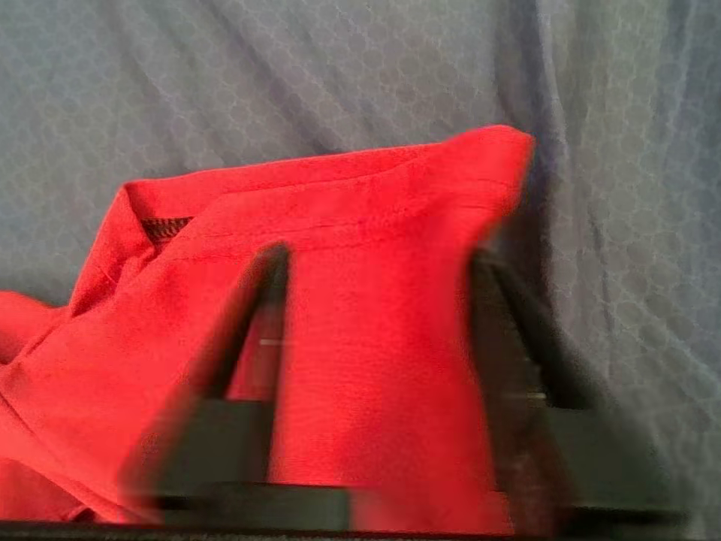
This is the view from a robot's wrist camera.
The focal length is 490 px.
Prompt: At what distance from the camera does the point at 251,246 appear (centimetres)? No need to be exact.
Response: About 14 centimetres

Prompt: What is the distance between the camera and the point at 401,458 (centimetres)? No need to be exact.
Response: About 13 centimetres

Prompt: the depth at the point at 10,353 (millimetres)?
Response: About 174 millimetres

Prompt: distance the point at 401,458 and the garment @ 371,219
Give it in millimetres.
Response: About 65 millimetres

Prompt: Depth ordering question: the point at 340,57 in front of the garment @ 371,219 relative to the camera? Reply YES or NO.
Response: NO

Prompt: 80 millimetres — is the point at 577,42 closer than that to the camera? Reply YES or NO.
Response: NO

